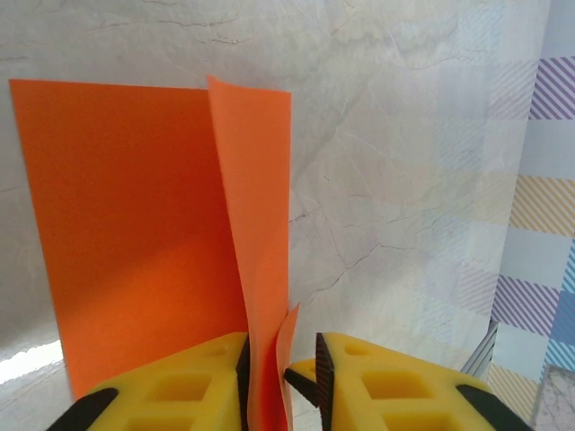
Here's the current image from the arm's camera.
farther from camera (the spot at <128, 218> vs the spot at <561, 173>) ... The spot at <561, 173>
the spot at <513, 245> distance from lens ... 59.4 cm
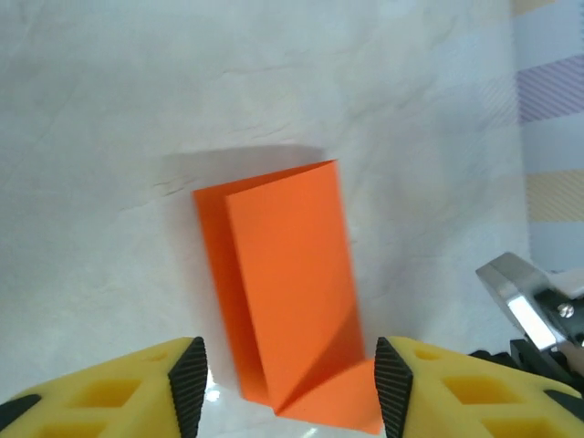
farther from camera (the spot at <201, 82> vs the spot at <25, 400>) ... The spot at <201, 82>
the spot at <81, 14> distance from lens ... 12.3 cm
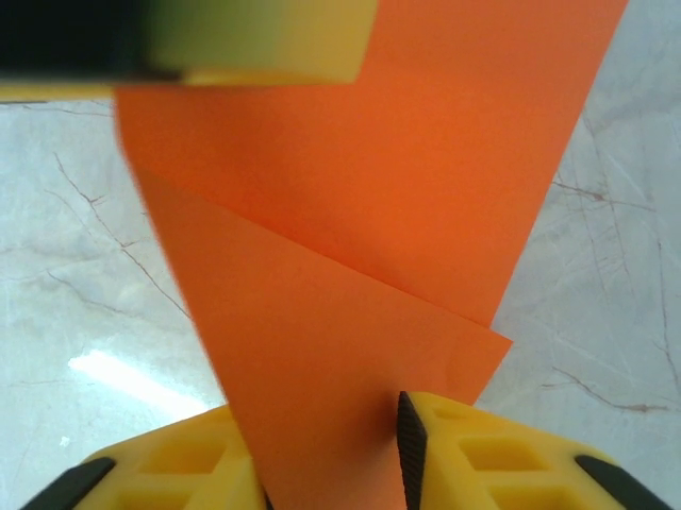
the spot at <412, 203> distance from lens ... 10.1 cm
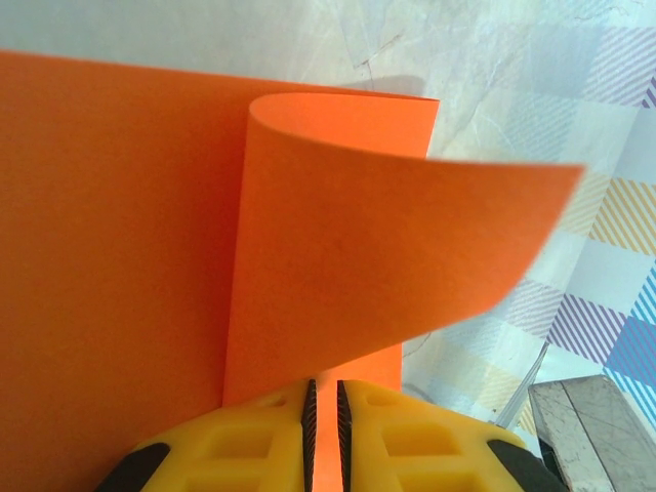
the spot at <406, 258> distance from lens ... 6.6 cm
